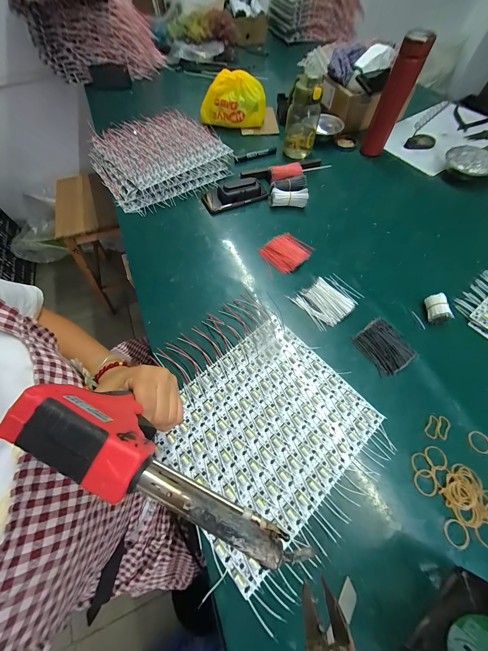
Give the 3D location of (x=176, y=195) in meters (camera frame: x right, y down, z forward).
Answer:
(-0.178, -0.344, 0.590)

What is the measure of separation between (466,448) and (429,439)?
0.175ft

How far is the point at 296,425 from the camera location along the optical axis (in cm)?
34.1

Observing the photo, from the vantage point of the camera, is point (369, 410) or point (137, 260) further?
point (137, 260)

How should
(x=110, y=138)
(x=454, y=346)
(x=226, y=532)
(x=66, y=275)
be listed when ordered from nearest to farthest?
(x=226, y=532) → (x=454, y=346) → (x=110, y=138) → (x=66, y=275)

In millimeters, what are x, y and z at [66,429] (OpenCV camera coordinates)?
(-96, 57, 121)

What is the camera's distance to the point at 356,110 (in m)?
0.639

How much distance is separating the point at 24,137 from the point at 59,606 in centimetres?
165.2

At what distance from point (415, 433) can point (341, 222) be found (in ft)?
1.797

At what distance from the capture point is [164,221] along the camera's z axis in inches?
21.10

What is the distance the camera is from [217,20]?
882 mm

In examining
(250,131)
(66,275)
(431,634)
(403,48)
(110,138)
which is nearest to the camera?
(431,634)

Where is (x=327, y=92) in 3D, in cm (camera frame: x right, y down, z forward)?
(25.0, -69.3, 66.5)

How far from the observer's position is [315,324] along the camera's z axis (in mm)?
427

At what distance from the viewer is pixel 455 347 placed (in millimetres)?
406

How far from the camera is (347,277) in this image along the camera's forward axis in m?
0.474

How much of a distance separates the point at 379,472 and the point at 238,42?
1492 millimetres

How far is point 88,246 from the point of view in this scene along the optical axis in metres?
1.259

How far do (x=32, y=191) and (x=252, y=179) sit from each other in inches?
52.62

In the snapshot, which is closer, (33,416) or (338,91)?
(33,416)

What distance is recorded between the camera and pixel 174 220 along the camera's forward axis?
540 mm

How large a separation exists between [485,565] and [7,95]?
6.407 ft

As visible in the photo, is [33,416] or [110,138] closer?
[33,416]
